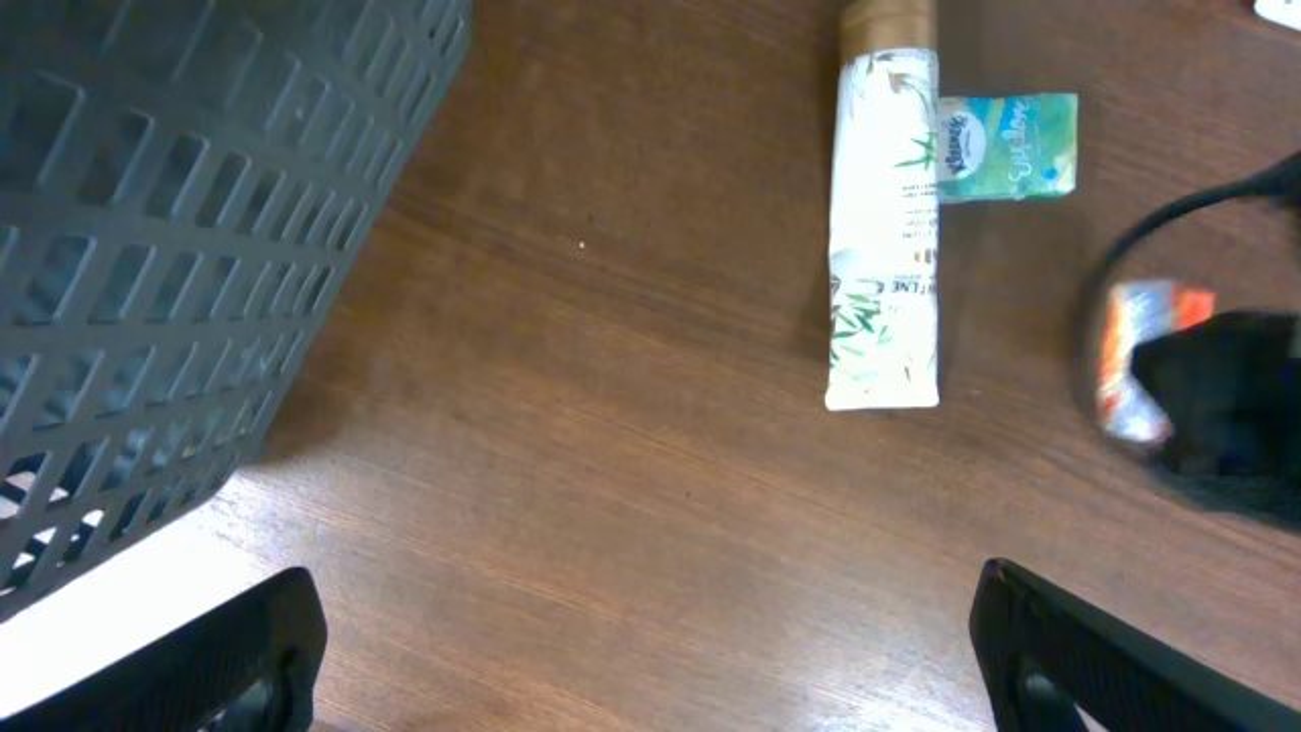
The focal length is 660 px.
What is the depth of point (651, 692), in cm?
38.9
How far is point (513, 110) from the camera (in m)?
0.37
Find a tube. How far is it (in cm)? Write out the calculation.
Location: (887, 153)
Opposite edges: (832, 205), (938, 205)
Size in the image = 938 − 832 = 106 px
Physical size ≈ 5.2 cm
Depth = focal length × physical size ÷ size in the image = 660 × 5.2 ÷ 106 = 32.4 cm
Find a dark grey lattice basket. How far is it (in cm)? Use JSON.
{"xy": [214, 120], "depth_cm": 19.9}
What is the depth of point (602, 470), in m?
0.38
